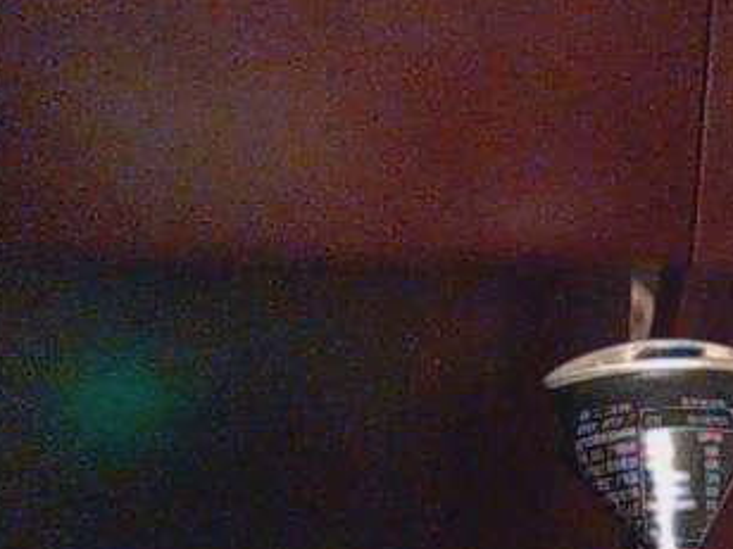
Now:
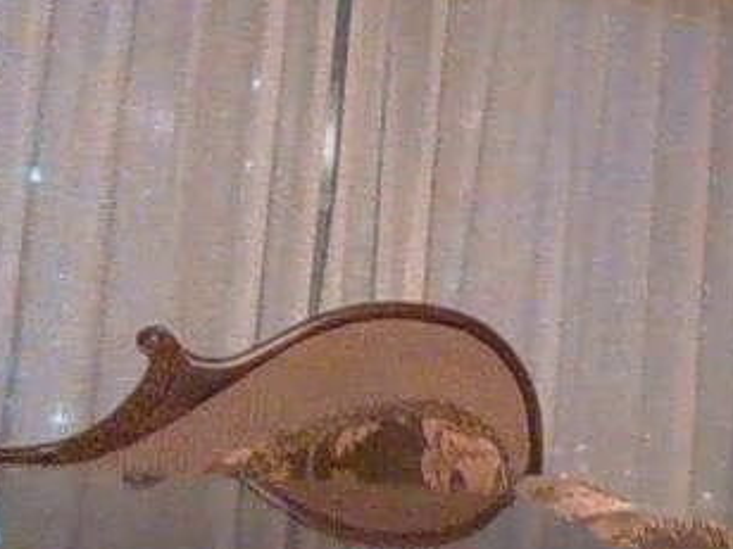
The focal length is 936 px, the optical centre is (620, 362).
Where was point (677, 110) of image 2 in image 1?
out of view
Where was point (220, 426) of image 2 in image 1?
hidden
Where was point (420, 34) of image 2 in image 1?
out of view
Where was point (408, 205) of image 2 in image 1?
out of view
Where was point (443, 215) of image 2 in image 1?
out of view
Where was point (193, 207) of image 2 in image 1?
out of view
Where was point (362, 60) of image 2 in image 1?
out of view
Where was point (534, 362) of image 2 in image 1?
out of view
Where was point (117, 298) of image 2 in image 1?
out of view
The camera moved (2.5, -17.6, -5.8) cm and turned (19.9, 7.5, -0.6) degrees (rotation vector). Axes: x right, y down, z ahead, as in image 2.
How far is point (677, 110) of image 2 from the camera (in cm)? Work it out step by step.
Same point in image 1: out of view, so can't triangulate
Estimated depth ≈ 298.9 cm
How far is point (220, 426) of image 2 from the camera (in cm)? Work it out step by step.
Same point in image 1: hidden, so can't triangulate
Estimated depth ≈ 189.5 cm
